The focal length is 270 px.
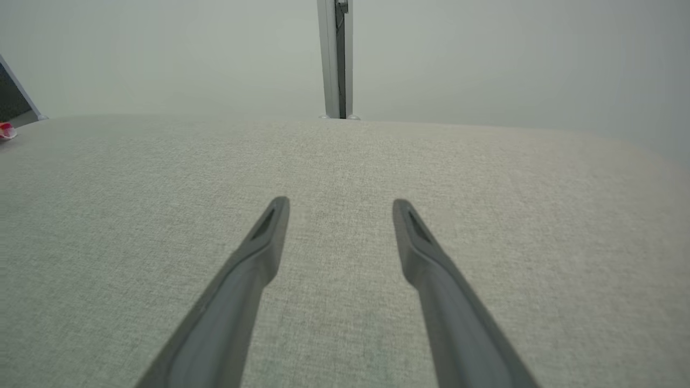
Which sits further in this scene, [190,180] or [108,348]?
[190,180]

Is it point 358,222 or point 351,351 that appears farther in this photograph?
point 358,222

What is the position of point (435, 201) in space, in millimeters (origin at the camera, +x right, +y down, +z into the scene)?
(79, 9, 224)

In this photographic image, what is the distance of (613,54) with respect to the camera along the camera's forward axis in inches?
19.65

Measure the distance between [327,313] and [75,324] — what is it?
6.05 inches

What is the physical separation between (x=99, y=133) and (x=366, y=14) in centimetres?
53.2

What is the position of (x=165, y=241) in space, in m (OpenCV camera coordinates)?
(-0.135, 0.038, 0.198)

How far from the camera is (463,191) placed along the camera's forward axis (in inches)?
9.25

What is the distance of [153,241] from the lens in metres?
0.198

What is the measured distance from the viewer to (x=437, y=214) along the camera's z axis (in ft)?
0.698

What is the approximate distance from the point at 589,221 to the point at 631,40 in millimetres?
561

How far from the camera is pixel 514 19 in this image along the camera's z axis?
1.657ft

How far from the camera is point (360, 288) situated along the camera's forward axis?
0.164 m

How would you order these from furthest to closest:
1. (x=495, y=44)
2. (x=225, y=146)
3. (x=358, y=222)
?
(x=495, y=44) → (x=225, y=146) → (x=358, y=222)

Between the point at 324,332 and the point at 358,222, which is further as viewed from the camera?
the point at 358,222

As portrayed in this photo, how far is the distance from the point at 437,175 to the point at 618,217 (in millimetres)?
148

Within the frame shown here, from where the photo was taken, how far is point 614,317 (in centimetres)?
14.5

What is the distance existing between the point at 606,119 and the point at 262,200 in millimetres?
767

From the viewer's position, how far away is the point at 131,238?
0.659 feet

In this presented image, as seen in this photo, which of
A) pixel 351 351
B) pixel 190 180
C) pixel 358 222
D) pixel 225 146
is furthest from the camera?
pixel 225 146

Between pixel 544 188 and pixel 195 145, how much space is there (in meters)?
0.380

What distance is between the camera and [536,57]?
53.5 cm

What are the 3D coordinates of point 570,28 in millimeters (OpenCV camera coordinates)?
(445, -319, 493)
